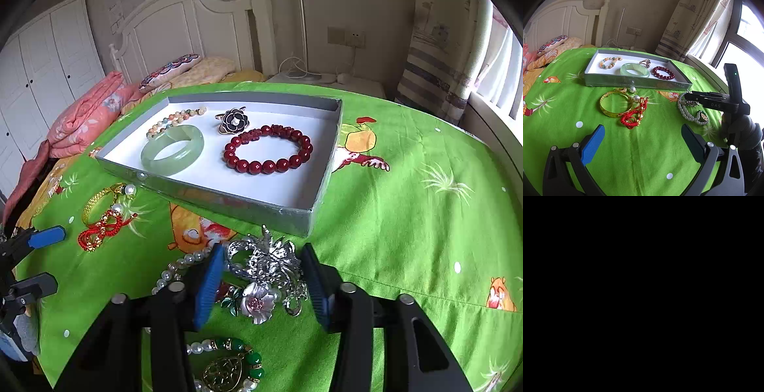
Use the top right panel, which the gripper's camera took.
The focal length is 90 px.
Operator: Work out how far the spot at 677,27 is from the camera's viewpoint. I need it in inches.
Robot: 24.5 in
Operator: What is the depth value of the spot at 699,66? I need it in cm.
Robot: 53.5 cm
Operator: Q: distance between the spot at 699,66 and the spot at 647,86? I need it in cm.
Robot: 54.5 cm
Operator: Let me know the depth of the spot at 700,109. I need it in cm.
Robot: 22.6 cm
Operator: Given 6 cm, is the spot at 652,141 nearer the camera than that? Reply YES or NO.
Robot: NO
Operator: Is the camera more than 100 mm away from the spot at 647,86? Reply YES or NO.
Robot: YES
